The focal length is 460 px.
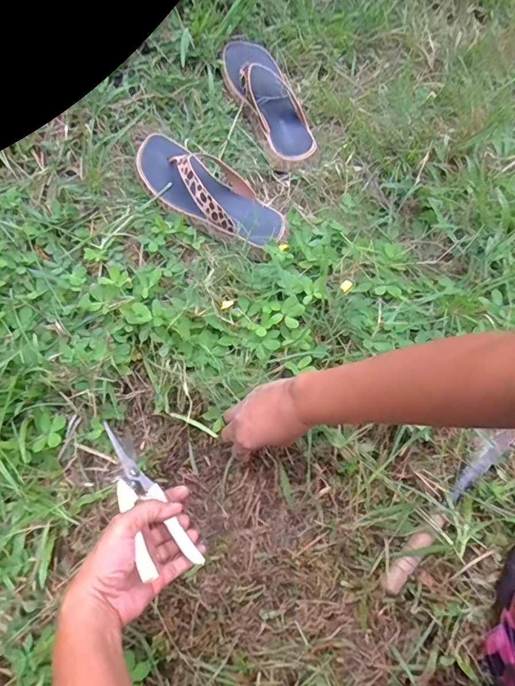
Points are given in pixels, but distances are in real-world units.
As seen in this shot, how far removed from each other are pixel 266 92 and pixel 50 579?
765 mm

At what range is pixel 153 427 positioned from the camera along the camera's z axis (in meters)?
0.617

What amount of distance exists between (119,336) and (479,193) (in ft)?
1.894

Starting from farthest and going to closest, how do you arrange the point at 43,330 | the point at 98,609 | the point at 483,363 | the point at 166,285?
the point at 166,285 > the point at 43,330 > the point at 98,609 > the point at 483,363

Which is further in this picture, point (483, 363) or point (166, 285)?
point (166, 285)

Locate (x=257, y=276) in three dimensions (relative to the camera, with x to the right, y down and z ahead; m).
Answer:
(0.000, -0.093, 0.646)

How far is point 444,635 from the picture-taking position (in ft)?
1.731

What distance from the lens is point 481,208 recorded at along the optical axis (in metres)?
0.661

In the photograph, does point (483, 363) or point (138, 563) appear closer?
point (483, 363)

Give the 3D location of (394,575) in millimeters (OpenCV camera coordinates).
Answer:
(158, 269, 533)

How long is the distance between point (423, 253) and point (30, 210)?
0.577m

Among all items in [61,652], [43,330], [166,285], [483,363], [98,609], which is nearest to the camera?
[483,363]

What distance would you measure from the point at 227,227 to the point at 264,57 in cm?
35.8

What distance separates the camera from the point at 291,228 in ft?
2.301

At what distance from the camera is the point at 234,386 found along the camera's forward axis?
56.2cm

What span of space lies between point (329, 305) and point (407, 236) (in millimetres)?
219

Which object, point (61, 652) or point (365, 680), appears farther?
point (365, 680)

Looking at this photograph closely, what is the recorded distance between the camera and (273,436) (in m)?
0.482

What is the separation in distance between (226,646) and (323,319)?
405mm

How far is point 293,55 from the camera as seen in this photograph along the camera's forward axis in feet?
2.645

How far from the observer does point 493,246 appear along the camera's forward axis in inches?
25.70

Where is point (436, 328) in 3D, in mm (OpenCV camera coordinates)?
(242, -19, 623)

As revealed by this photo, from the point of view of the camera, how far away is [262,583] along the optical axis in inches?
21.60
